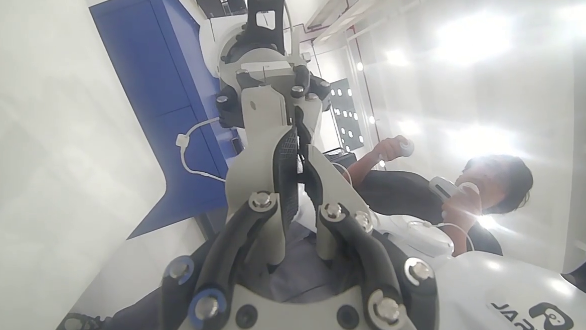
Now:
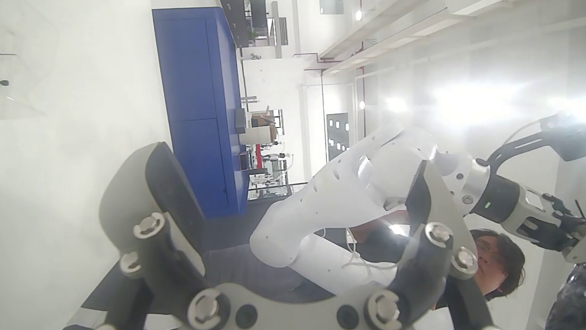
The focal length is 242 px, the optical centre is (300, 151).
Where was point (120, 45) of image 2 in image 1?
[51, 46]
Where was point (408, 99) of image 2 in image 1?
[406, 49]
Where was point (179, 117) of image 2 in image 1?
[151, 113]
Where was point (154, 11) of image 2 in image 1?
[91, 8]
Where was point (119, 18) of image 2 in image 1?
[44, 18]
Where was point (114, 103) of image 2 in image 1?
[55, 108]
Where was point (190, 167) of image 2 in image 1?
[177, 162]
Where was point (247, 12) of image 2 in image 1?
out of view
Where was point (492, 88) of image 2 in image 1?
[492, 16]
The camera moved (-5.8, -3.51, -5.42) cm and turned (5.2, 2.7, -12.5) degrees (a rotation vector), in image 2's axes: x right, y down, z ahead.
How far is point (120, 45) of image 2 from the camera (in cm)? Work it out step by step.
In image 1: (51, 46)
Lens distortion: too large to triangulate
Depth ≈ 41.5 cm
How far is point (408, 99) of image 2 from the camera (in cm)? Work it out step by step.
In image 1: (406, 49)
Lens distortion: small
With the camera's turn undone = (406, 49) rotated by (-5.2, -2.7, 12.5) degrees = (406, 98)
Shift in x = 406 - 408 = -2 px, too small to triangulate
Depth ≈ 601.8 cm
